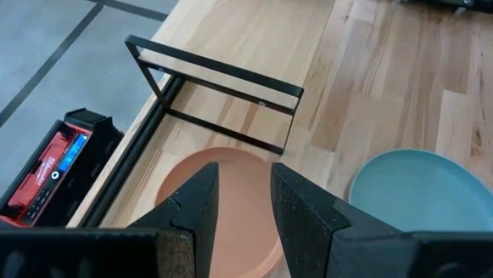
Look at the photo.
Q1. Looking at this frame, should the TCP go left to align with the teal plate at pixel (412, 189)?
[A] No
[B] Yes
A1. [A]

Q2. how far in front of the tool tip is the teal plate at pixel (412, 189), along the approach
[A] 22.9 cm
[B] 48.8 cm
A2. [A]

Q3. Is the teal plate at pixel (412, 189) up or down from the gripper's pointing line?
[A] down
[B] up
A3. [A]

